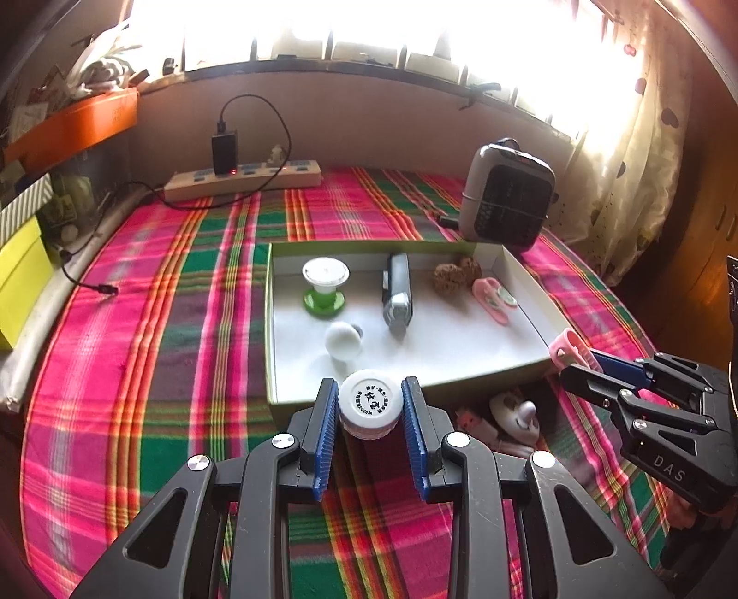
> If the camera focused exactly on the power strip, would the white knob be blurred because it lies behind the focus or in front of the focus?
In front of the focus.
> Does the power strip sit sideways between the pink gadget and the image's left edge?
Yes.
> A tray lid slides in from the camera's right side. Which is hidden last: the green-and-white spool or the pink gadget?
The green-and-white spool.
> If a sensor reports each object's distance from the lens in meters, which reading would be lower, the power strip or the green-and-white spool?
The green-and-white spool.
